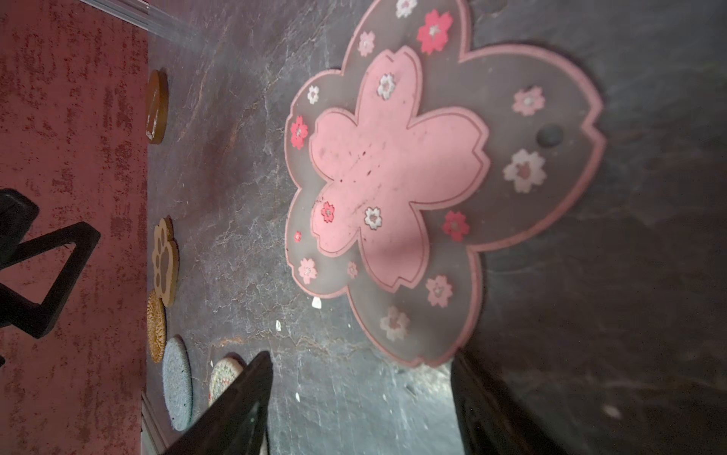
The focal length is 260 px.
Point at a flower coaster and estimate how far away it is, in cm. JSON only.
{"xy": [445, 144], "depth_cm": 10.1}
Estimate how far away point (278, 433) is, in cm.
17.8
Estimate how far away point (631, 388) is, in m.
0.067
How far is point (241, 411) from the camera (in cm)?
7.0
